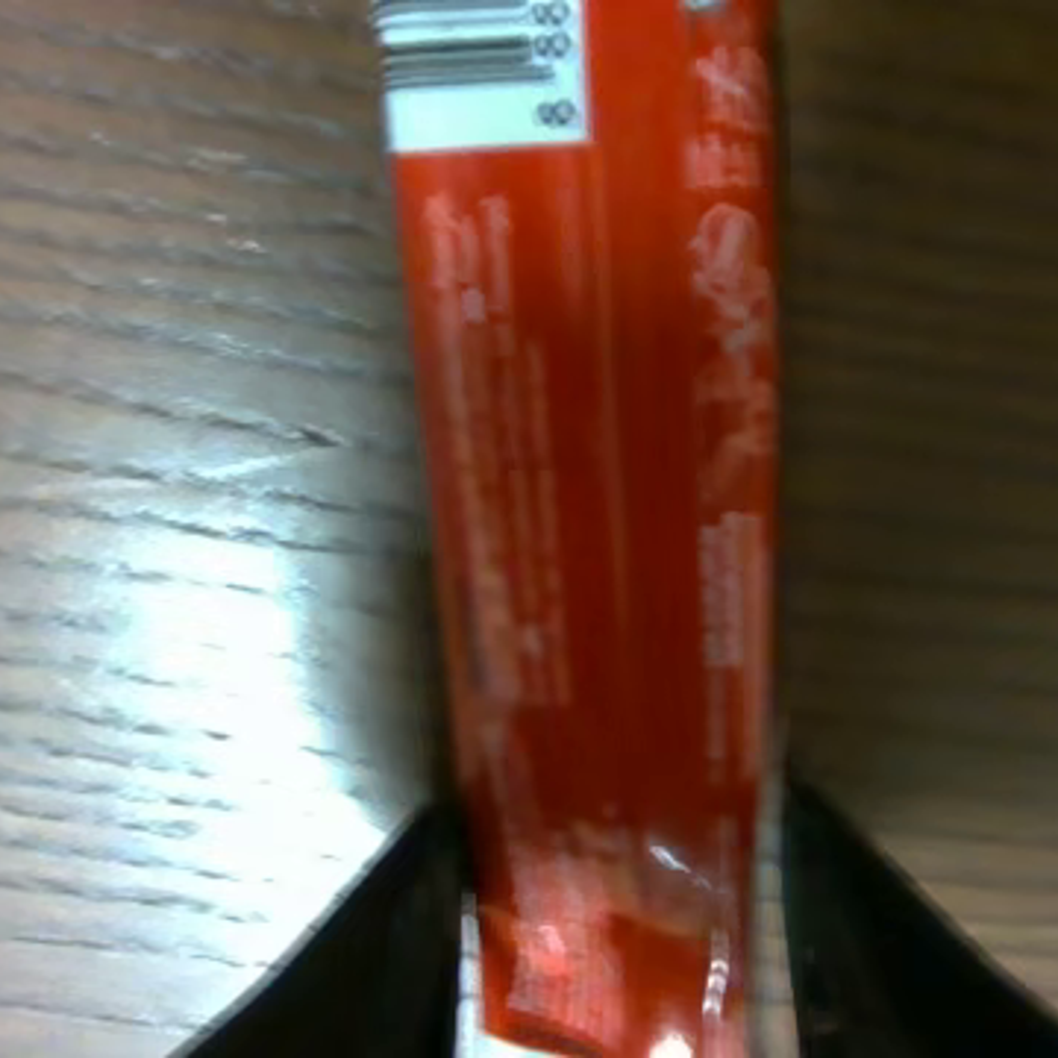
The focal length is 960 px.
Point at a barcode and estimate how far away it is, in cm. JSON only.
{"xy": [489, 77], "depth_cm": 6.9}
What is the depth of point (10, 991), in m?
0.098
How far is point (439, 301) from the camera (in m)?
0.074
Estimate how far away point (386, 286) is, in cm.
7.8
